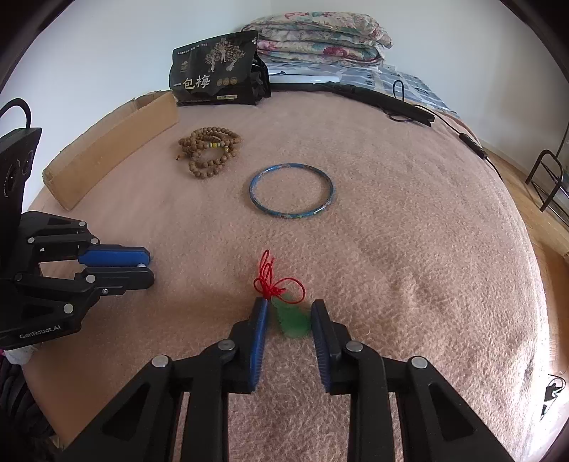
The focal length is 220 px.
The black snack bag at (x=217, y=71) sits 30.7 centimeters from the camera.
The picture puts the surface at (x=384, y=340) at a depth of 10.9 centimeters.
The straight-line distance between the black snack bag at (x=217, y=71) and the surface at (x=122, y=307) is 42.6 centimeters.
